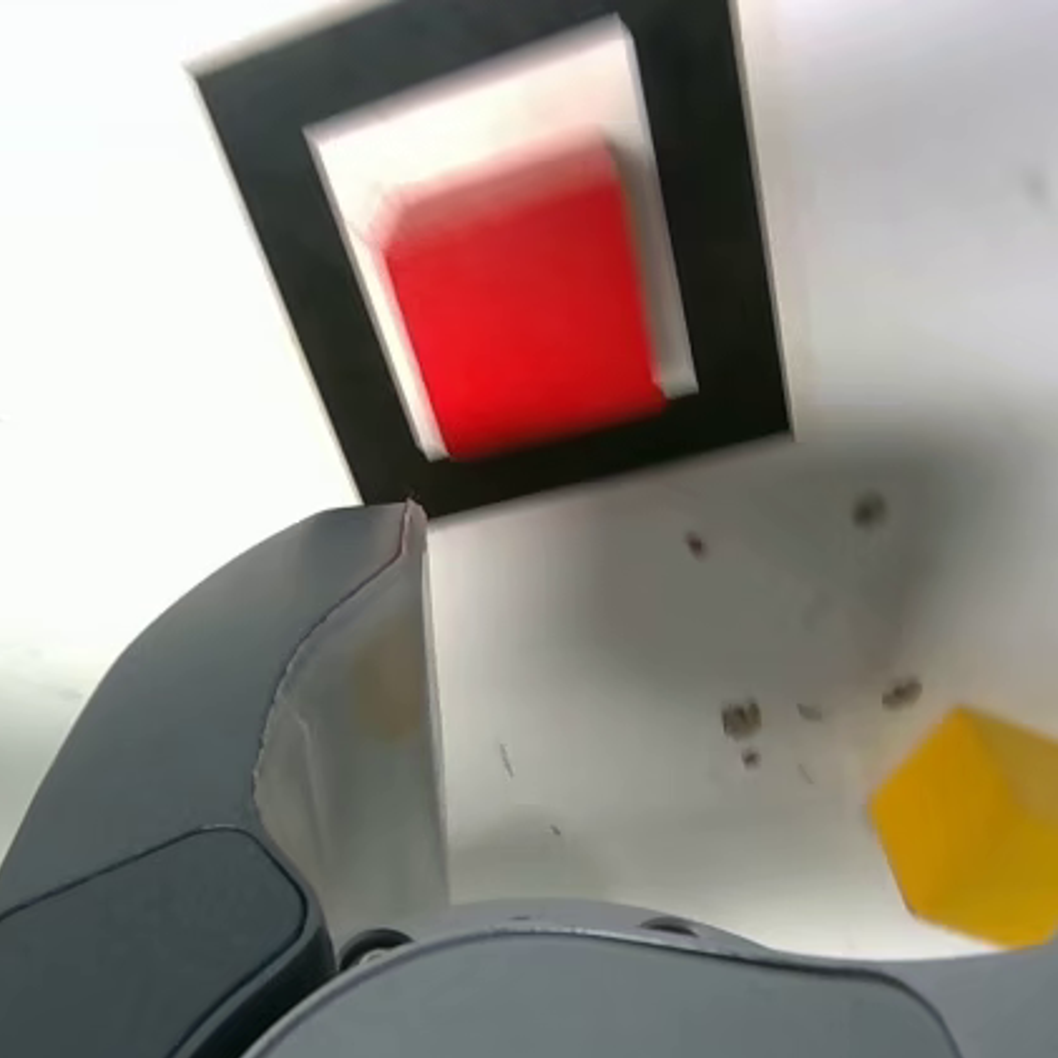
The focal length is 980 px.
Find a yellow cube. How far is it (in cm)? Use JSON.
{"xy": [991, 818], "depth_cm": 22.8}
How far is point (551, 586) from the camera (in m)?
0.242
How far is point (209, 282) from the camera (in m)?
0.208
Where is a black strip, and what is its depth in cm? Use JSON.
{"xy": [383, 51], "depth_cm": 18.0}
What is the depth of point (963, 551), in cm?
22.6
